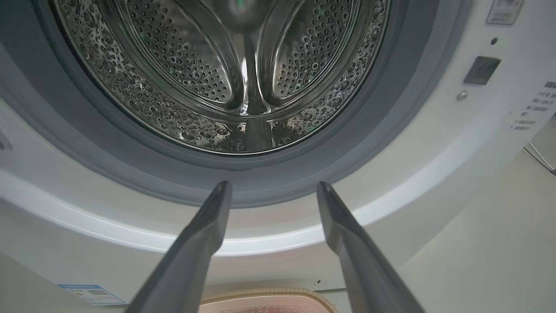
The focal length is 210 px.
Depth of the small blue label at <91, 294> from the viewer? A rough figure will do. Tell me briefly. Roughly 35 cm from the viewpoint.
What depth does the camera see pixel <216, 269> at? A rough figure will do. Tell me briefly. Approximately 31 cm.
If I drew a straight line from pixel <474, 188> to pixel <219, 111>, how long would it be? A rough figure will do. Answer in a sentence. I get 51 cm.
What's the z-distance of pixel <474, 188> from the camera? A rough figure will do. Tell me briefly. Close to 22 cm.
Answer this for the image: pixel <382, 148> closer to the camera than pixel <219, 111>? Answer yes or no. Yes
Depth order question: does pixel <458, 124> come after pixel <386, 213> going away from the camera? Answer yes or no. No
Tell me how far it is between pixel <386, 213> and the small blue label at <91, 294>. A rough figure will do. Tell me briefly. Estimated: 49 cm.
